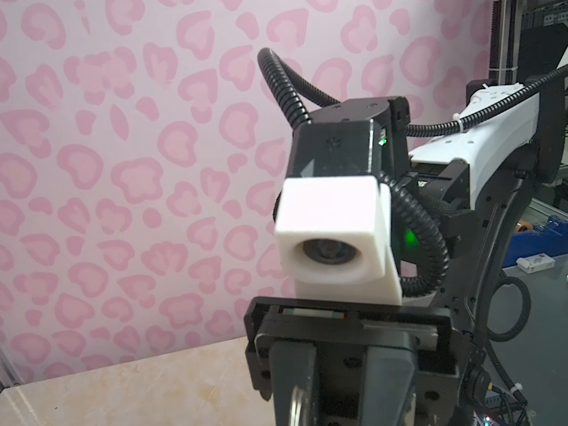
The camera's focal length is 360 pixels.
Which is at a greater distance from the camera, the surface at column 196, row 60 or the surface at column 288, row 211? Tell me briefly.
The more distant is the surface at column 196, row 60.
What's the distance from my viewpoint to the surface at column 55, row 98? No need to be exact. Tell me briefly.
Roughly 592mm from the viewpoint.
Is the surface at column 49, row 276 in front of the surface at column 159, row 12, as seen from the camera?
no
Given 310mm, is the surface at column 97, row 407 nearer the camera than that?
no
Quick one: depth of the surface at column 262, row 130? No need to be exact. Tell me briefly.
651mm, roughly.
